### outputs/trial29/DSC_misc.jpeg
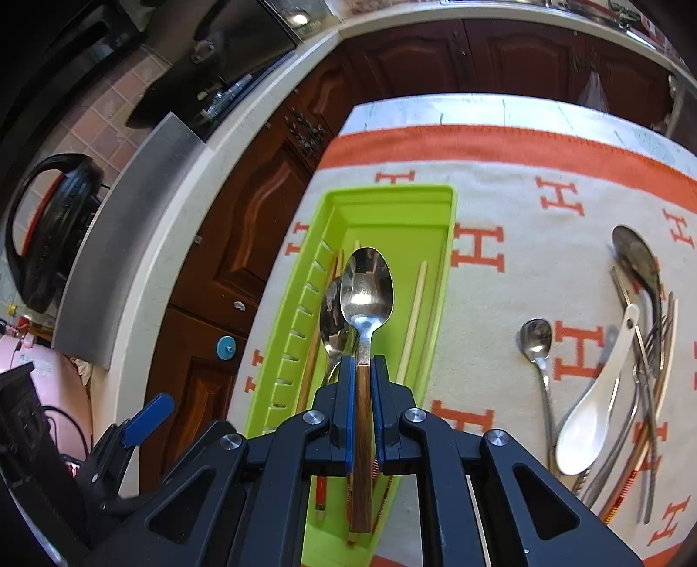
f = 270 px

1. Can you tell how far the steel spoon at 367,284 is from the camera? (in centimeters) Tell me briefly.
Estimated at 14.4cm.
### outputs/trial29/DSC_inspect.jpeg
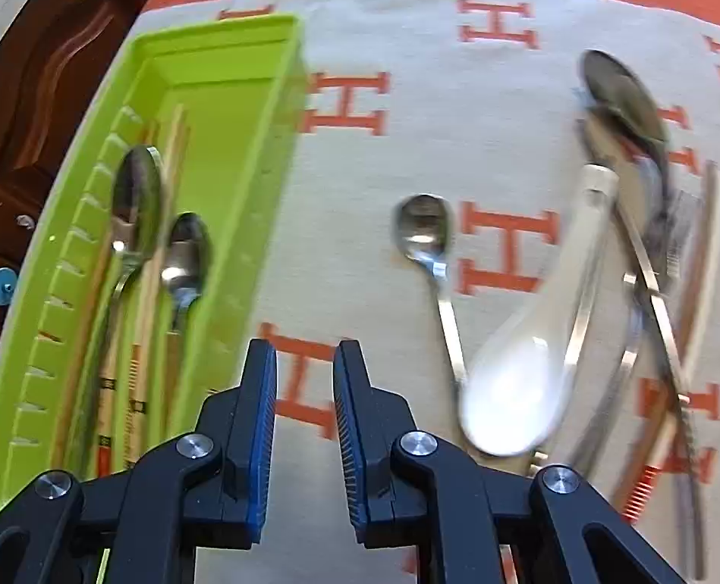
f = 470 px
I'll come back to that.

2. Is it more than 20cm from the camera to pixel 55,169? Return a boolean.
True
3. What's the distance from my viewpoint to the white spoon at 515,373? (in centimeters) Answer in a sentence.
It's roughly 17.9cm from the lens.
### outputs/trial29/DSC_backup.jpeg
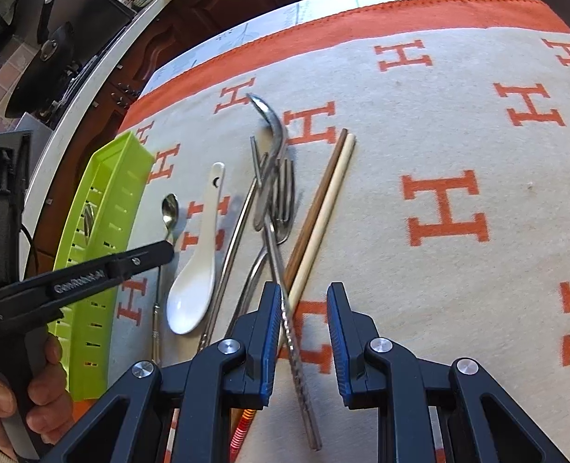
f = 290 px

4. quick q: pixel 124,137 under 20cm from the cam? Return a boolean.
False
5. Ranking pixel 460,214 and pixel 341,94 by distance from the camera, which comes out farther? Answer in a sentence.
Pixel 341,94 is more distant.
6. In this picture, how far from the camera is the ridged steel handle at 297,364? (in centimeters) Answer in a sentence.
I'd estimate 14.6cm.
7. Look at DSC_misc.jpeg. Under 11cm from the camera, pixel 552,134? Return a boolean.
False
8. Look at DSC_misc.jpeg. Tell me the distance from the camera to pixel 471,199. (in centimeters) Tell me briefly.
Depth: 22.4cm.
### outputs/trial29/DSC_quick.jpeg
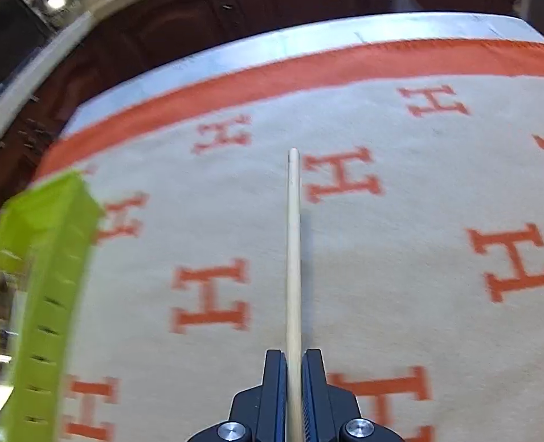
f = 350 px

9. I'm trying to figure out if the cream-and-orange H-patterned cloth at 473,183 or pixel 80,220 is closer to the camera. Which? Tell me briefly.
The cream-and-orange H-patterned cloth at 473,183.
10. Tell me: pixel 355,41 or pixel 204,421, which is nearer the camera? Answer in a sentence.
Pixel 204,421 is closer to the camera.
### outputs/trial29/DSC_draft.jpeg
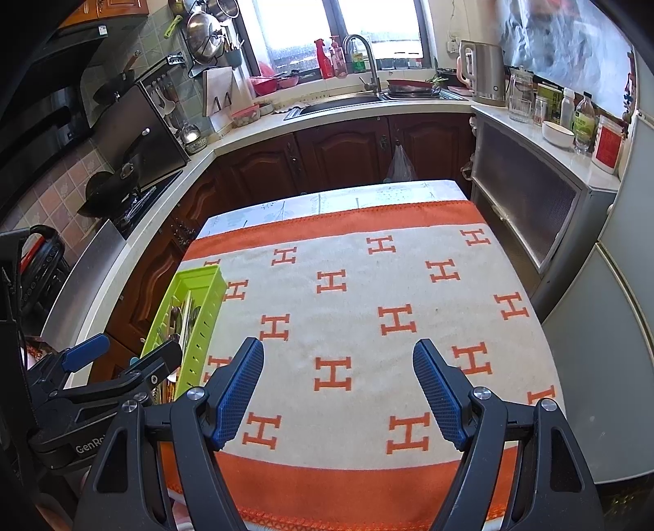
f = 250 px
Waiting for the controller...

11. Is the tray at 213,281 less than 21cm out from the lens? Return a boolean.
False
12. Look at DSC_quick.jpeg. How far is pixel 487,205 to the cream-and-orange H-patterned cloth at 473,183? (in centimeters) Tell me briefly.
About 1.9cm.
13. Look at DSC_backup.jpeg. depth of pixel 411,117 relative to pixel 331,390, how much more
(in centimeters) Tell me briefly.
Roughly 3.6cm.
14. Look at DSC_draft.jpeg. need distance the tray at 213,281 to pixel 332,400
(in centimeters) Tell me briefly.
Just about 26.9cm.
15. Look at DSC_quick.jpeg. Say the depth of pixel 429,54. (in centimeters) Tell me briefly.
29.1cm, roughly.
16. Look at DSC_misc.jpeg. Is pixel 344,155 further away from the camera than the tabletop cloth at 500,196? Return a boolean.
True
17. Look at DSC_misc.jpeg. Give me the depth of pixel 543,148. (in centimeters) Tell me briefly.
Approximately 21.3cm.
